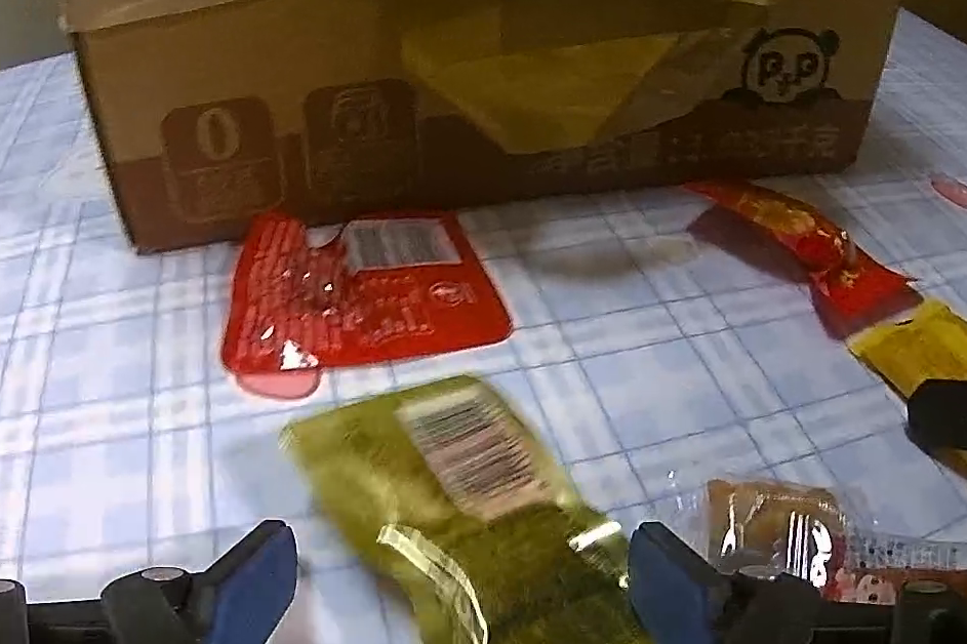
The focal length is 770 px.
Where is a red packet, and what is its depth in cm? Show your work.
Position in the image: (398, 288)
Opposite edges: (232, 300), (482, 266)
Apparent size = √((482 - 232)² + (300 - 266)²) = 252 px
True size ≈ 7.5 cm
Distance from the camera = focal length · true size / apparent size = 770 · 7.5 / 252 = 22.9 cm
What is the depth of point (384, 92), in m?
0.222
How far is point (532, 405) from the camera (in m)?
0.194
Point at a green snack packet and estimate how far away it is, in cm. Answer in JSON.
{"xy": [443, 492], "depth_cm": 16.4}
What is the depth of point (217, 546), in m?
0.163
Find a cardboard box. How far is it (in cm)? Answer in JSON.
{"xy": [283, 52], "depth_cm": 20.6}
